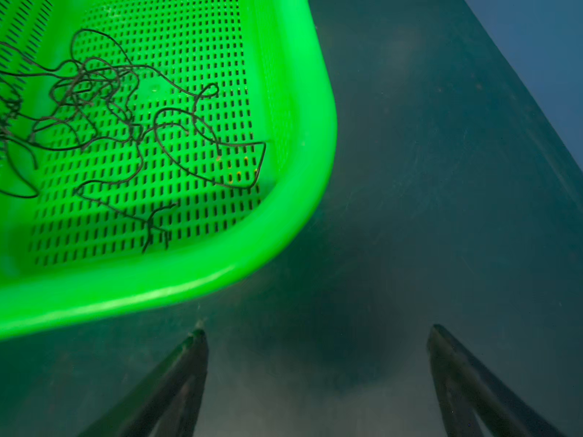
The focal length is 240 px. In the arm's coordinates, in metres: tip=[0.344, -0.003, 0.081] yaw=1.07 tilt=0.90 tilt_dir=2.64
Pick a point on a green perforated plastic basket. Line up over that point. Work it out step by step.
Green perforated plastic basket: pixel (57, 266)
Going straight down, the gripper lands at: (311, 338)
Offset right in the picture ≈ -0.176 m
Offset up in the picture ≈ 0.040 m
Picture right, in the arm's axes = (cos(yaw), sin(yaw)) = (cos(1.07), sin(1.07)) = (0.480, 0.877)
Picture up, in the arm's axes = (-sin(yaw), cos(yaw)) = (-0.877, 0.480)
Move = offset right × picture right + offset up × picture up = -0.176 × (0.480, 0.877) + 0.040 × (-0.877, 0.480) = (-0.120, -0.135) m
Target = tip + move = (0.344, -0.003) + (-0.120, -0.135) = (0.224, -0.138) m
Length of the move = √((-0.120)² + (-0.135)²) = 0.181 m
Lined up before moving (within 0.02 m)? 0.181 ≥ 0.02, so no
